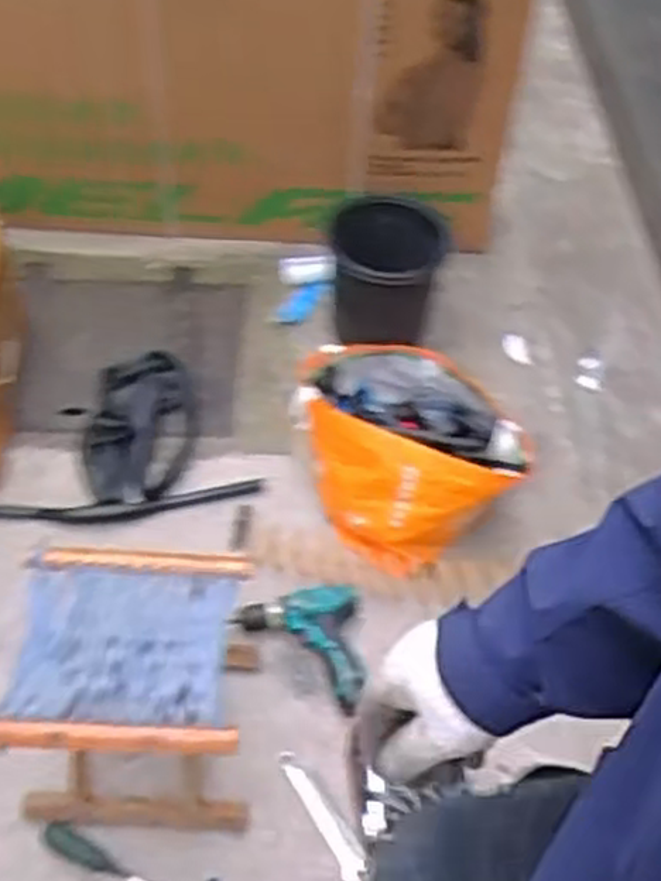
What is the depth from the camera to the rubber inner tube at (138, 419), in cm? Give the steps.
Opposite edges: (141, 354), (140, 503)
True span across the line of sight ≈ 27.1 cm
Span in pixels = sqrt((141 - 140)^2 + (503 - 354)^2) = 149 px
Focal length ≈ 970 px
Distance = focal length * true span / span in pixels = 970 * 27.1 / 149 = 176.4 cm
